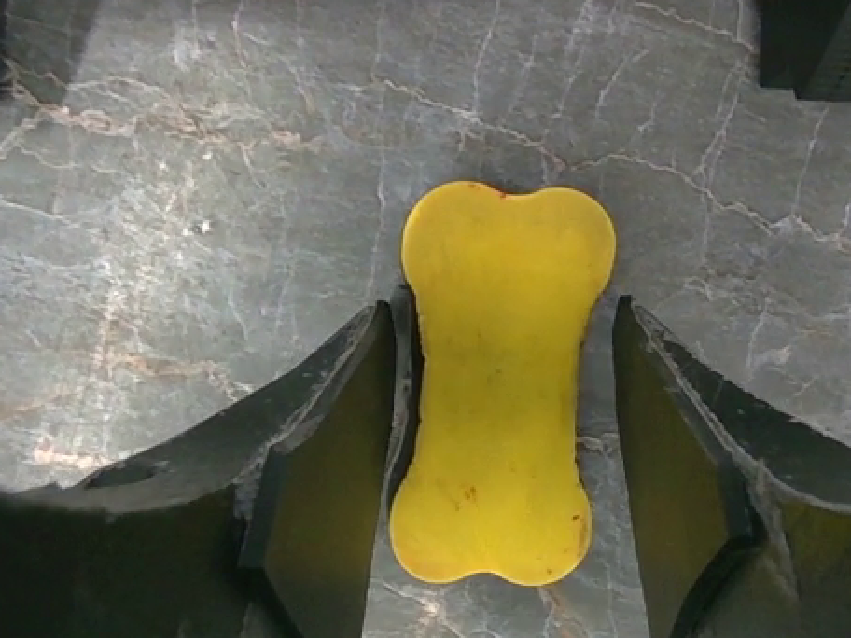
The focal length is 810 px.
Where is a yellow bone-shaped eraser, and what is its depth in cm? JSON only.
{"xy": [495, 379], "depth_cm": 14.2}
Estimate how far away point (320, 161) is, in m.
0.155
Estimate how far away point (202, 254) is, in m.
0.154
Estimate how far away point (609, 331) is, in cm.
16.2
